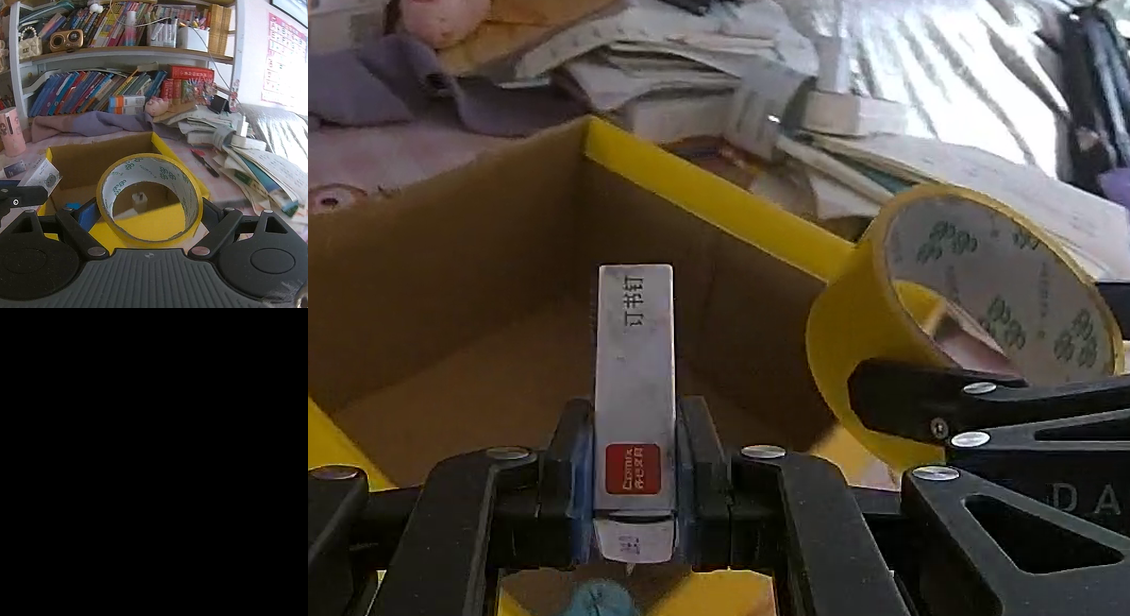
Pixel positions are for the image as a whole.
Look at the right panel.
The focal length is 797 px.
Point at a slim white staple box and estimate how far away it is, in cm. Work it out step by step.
Pixel: (636, 397)
Edges: (594, 413), (675, 413)
Apparent size = 675 - 594 = 81 px
Actual size ~ 1.4 cm
Depth = focal length * actual size / apparent size = 797 * 1.4 / 81 = 13.8 cm
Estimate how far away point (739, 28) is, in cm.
73.5
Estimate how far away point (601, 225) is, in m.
0.450
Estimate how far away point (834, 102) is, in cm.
63.8
